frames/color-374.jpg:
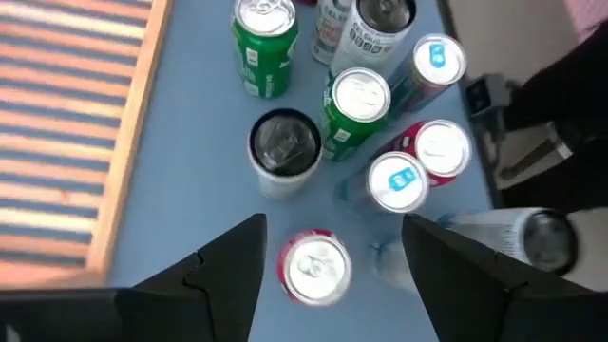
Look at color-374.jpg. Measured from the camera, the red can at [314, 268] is 24.2 centimetres away.
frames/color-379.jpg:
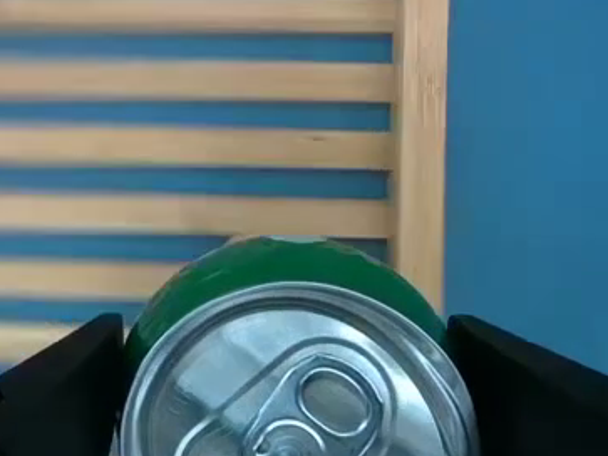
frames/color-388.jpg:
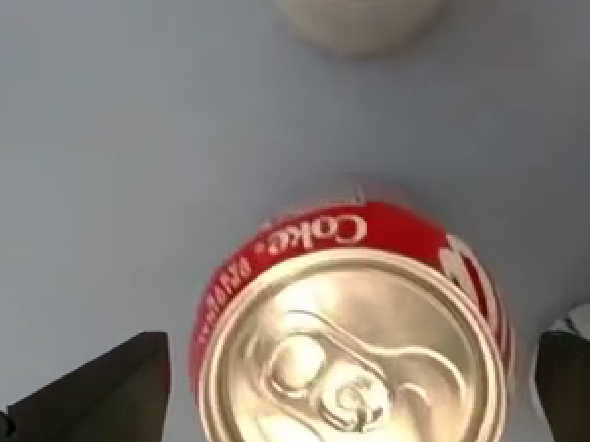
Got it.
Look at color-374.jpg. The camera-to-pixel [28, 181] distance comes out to 33.9 centimetres.
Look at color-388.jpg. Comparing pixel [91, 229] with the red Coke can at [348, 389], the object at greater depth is pixel [91, 229].
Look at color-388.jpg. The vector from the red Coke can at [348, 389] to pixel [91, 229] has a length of 15.1 centimetres.
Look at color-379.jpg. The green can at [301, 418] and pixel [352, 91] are 16.1 centimetres apart.
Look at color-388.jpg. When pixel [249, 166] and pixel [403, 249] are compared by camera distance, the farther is pixel [249, 166].
